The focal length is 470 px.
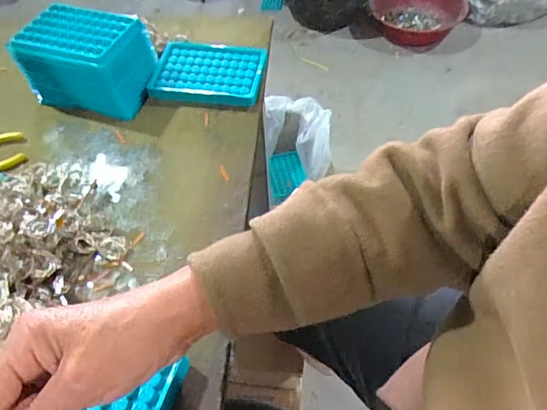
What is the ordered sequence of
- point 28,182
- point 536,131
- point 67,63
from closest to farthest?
point 536,131
point 28,182
point 67,63

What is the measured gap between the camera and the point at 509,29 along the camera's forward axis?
1.78m

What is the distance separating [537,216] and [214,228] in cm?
30.1

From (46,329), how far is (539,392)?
0.24 m

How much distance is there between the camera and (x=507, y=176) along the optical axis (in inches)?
10.16

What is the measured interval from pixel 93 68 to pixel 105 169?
0.11 metres

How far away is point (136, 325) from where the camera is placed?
25.1 cm

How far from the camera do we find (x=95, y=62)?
0.49 m

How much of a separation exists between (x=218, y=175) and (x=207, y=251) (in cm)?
22.2

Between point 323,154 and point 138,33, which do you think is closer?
point 138,33

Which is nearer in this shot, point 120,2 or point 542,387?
point 542,387

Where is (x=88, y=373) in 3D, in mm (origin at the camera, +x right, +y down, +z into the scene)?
(-93, 85, 236)

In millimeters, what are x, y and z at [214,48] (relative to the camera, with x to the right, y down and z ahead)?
(-75, -198, 591)

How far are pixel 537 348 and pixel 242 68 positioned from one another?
17.94 inches

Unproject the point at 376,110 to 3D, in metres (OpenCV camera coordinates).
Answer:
(0.367, -0.335, 1.664)

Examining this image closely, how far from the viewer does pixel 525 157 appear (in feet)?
0.82

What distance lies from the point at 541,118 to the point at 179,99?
1.347 feet

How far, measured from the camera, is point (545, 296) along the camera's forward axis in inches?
8.16

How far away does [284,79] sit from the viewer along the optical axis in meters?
1.62

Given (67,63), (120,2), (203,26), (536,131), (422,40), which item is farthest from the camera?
(120,2)

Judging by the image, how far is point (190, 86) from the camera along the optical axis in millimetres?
558

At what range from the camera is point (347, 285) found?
296 mm

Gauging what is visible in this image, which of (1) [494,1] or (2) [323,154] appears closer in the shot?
(2) [323,154]
